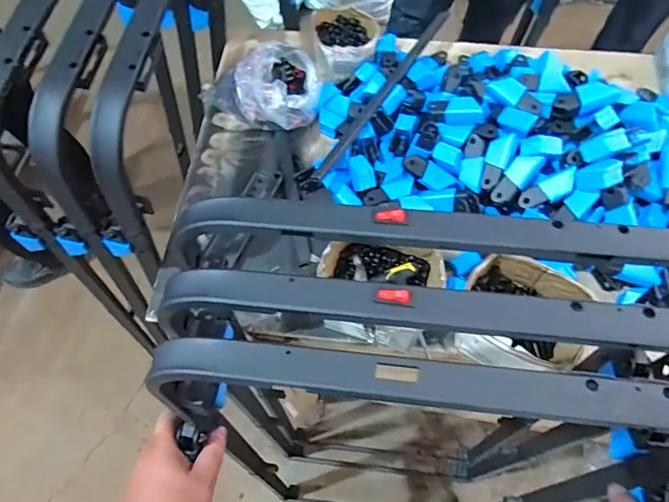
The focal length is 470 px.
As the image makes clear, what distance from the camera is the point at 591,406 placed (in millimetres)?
314

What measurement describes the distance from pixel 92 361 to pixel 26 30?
111.6 cm

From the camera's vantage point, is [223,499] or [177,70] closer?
[177,70]

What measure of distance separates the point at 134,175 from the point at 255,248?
1309mm

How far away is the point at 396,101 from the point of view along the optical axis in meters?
0.79

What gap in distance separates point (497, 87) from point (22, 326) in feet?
4.86

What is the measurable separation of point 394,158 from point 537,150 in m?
0.21

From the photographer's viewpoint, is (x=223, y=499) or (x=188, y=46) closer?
(x=188, y=46)

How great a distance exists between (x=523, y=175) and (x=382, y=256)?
234 millimetres

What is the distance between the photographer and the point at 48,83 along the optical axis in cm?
48.0

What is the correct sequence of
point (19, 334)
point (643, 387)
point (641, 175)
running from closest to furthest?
point (643, 387) < point (641, 175) < point (19, 334)

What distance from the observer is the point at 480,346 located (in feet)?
1.95

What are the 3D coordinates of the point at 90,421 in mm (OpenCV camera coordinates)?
(-703, 489, 1345)

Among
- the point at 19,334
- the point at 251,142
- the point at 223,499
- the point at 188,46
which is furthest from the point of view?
the point at 19,334

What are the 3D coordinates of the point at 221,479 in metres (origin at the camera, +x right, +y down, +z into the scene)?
(-0.295, 0.595, 1.219)

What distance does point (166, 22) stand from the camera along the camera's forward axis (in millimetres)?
935

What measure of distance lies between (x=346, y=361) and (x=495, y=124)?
1.707 ft

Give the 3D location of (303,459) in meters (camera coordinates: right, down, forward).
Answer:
(-0.084, 0.560, 1.256)

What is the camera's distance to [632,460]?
0.49 metres

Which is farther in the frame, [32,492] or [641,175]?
[32,492]

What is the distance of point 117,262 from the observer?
69.9 cm

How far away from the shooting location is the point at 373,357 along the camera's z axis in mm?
332

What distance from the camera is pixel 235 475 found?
1.24 meters
